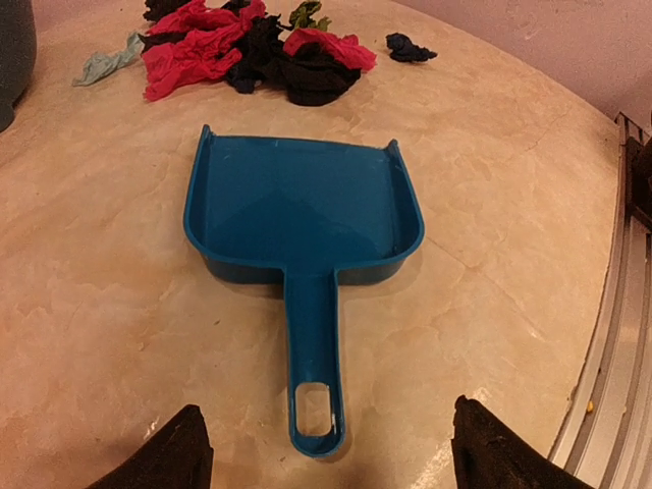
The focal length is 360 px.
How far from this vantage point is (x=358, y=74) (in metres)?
0.277

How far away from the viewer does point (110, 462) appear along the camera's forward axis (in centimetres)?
10.7

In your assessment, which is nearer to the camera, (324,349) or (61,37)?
(324,349)

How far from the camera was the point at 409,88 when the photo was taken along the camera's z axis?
0.304 meters

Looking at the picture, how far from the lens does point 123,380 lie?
0.128 metres

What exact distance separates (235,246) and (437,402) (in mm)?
120

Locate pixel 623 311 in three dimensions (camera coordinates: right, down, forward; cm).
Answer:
(20.0, 4.5, 18.2)

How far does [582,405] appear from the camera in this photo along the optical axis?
0.468ft

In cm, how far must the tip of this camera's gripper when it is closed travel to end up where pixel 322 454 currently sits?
2.3

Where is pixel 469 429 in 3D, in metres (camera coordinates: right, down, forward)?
(0.039, 0.050, 0.084)

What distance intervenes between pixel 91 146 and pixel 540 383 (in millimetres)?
311

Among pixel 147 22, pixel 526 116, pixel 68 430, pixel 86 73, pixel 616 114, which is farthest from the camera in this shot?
pixel 616 114

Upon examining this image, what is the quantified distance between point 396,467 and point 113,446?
0.114m

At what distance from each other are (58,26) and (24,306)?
1.575ft

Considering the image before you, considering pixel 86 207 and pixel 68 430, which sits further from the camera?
pixel 86 207

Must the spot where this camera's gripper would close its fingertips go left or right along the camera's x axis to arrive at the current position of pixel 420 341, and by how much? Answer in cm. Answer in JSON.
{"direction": "right", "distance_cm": 4.2}

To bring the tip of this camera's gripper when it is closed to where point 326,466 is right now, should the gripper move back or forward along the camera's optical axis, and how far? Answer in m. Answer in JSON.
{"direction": "forward", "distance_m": 0.027}

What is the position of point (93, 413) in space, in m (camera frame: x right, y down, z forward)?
(-0.098, 0.070, 0.117)

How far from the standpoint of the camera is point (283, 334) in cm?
15.3

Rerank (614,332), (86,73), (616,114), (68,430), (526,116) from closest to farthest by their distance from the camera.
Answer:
(68,430) < (614,332) < (86,73) < (526,116) < (616,114)

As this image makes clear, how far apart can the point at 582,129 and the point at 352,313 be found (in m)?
0.373

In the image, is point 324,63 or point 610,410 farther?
point 324,63

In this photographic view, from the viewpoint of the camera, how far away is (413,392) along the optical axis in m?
0.143

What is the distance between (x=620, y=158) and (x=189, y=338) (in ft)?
1.506

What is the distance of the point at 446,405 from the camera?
0.461 ft

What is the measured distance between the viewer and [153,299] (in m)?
0.153

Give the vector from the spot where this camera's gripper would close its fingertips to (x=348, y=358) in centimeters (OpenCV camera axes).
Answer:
(0.8, -0.2, 5.5)
